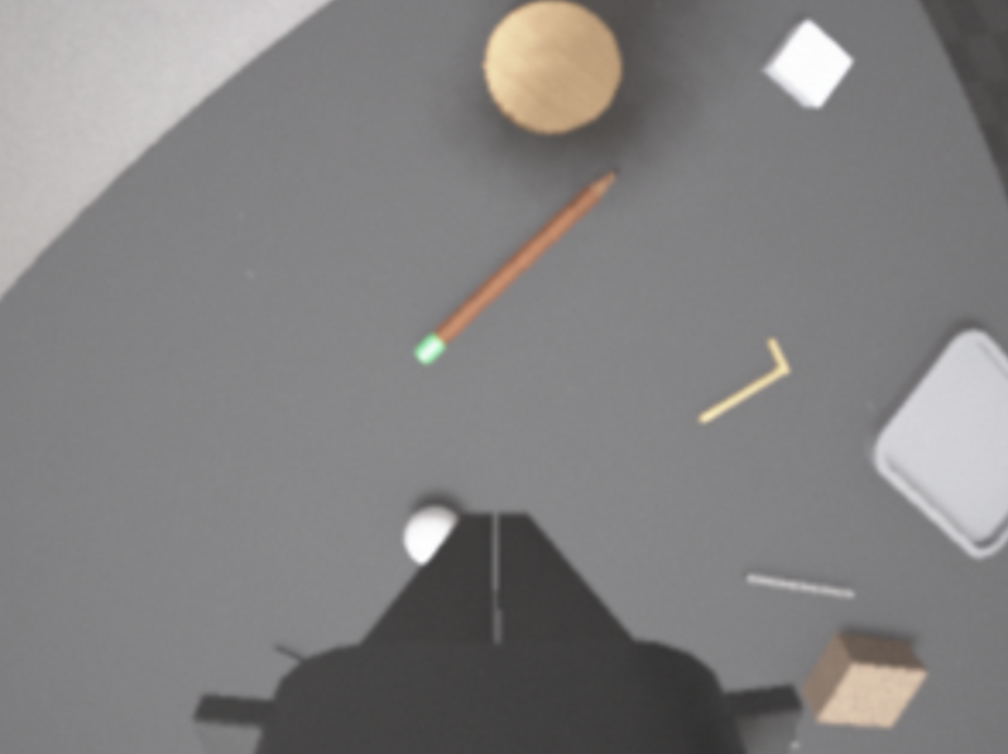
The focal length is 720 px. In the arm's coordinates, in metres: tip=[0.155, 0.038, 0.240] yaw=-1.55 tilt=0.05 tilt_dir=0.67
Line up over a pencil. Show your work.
Pencil: at (516, 269)
Going straight down, the gripper lands at: (506, 303)
Error right in the image ≈ 0.004 m
Error up in the image ≈ 0.019 m
Image right, in the arm's axes = (cos(yaw), sin(yaw)) = (cos(-1.55), sin(-1.55)) = (0.021, -1.000)
Image up, in the arm's axes = (-sin(yaw), cos(yaw)) = (1.000, 0.021)
Move = error right × image right + error up × image up = 0.004 × (0.021, -1.000) + 0.019 × (1.000, 0.021) = (0.019, -0.004) m
New position = tip + move = (0.155, 0.038) + (0.019, -0.004) = (0.174, 0.034) m
Distance to move = √(0.019² + (-0.004)²) = 0.019 m
Lined up already (within 0.02 m)? 0.019 < 0.02, so yes
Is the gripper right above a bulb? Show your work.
Bulb: at (426, 529)
Going straight down, the gripper lands at: (506, 303)
Error right in the image ≈ -0.043 m
Error up in the image ≈ -0.115 m
Image right, in the arm's axes = (cos(yaw), sin(yaw)) = (cos(-1.55), sin(-1.55)) = (0.021, -1.000)
Image up, in the arm's axes = (-sin(yaw), cos(yaw)) = (1.000, 0.021)
Move = error right × image right + error up × image up = -0.043 × (0.021, -1.000) + (-0.115) × (1.000, 0.021) = (-0.116, 0.041) m
New position = tip + move = (0.155, 0.038) + (-0.116, 0.041) = (0.039, 0.079) m
Distance to move = √((-0.116)² + 0.041²) = 0.123 m
Lined up (within 0.02 m)? 0.123 ≥ 0.02, so no
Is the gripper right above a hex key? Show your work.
Hex key: at (752, 385)
Going straight down, the gripper lands at: (506, 303)
Error right in the image ≈ 0.133 m
Error up in the image ≈ -0.044 m
Image right, in the arm's axes = (cos(yaw), sin(yaw)) = (cos(-1.55), sin(-1.55)) = (0.021, -1.000)
Image up, in the arm's axes = (-sin(yaw), cos(yaw)) = (1.000, 0.021)
Move = error right × image right + error up × image up = 0.133 × (0.021, -1.000) + (-0.044) × (1.000, 0.021) = (-0.041, -0.134) m
New position = tip + move = (0.155, 0.038) + (-0.041, -0.134) = (0.114, -0.096) m
Distance to move = √((-0.041)² + (-0.134)²) = 0.140 m
Lined up (within 0.02 m)? 0.140 ≥ 0.02, so no
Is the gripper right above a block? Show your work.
Block: at (807, 63)
Going straight down, the gripper lands at: (506, 303)
Error right in the image ≈ 0.148 m
Error up in the image ≈ 0.127 m
Image right, in the arm's axes = (cos(yaw), sin(yaw)) = (cos(-1.55), sin(-1.55)) = (0.021, -1.000)
Image up, in the arm's axes = (-sin(yaw), cos(yaw)) = (1.000, 0.021)
Move = error right × image right + error up × image up = 0.148 × (0.021, -1.000) + 0.127 × (1.000, 0.021) = (0.130, -0.145) m
New position = tip + move = (0.155, 0.038) + (0.130, -0.145) = (0.285, -0.107) m
Distance to move = √(0.130² + (-0.145)²) = 0.195 m
Lined up (within 0.02 m)? 0.195 ≥ 0.02, so no
